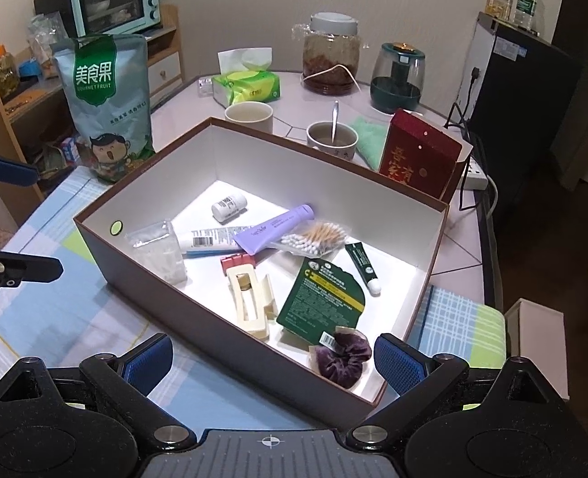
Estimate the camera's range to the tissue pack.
68.4 cm
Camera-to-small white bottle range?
46.4 cm
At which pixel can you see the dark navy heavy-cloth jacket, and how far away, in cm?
This photo doesn't show any dark navy heavy-cloth jacket.
